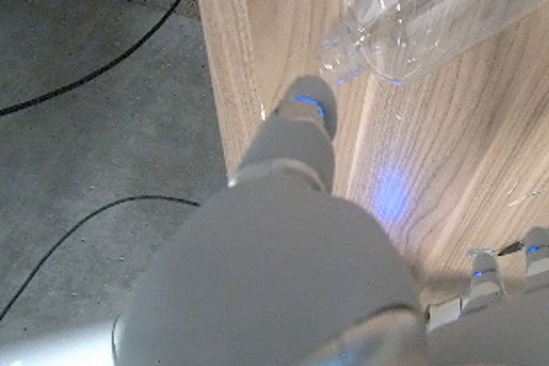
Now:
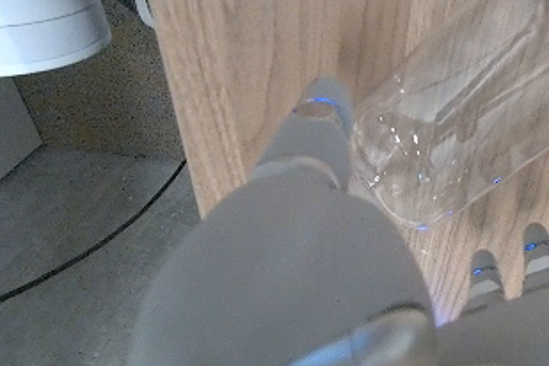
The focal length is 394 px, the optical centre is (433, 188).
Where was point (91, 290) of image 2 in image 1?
[83, 128]
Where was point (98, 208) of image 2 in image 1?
[85, 48]
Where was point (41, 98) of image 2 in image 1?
out of view
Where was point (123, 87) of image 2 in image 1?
out of view
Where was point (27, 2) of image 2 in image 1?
out of view
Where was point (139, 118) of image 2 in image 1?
out of view
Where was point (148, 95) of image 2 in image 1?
out of view
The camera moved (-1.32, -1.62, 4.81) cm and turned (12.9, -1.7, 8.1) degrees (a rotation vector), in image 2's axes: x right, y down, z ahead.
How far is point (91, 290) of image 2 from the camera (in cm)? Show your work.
Same point in image 1: (83, 128)
Lens distortion: small, but non-square pixels can throw off triangulation
Depth ≈ 86.5 cm
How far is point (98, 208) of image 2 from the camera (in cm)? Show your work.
Same point in image 1: (85, 48)
Lens distortion: small, but non-square pixels can throw off triangulation
Depth ≈ 101.1 cm
